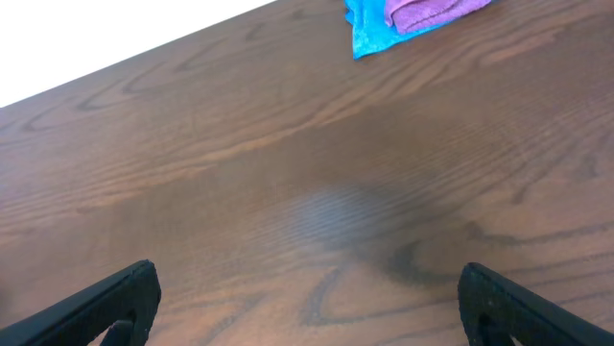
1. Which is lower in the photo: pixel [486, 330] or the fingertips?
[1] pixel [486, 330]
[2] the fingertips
[1] pixel [486, 330]
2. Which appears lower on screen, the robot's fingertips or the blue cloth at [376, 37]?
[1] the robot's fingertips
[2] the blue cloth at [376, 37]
[1] the robot's fingertips
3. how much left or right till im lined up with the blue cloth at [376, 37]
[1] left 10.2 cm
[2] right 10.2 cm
[2] right 10.2 cm
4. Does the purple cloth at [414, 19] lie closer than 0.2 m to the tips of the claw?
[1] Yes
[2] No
[2] No
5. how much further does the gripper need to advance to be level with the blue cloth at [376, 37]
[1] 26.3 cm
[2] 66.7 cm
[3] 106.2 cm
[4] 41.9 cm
[4] 41.9 cm
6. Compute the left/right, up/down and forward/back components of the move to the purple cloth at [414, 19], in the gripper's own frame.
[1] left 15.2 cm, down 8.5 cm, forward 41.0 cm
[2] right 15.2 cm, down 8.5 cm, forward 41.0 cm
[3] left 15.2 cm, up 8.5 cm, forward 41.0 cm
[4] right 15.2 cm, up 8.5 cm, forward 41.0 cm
[4] right 15.2 cm, up 8.5 cm, forward 41.0 cm
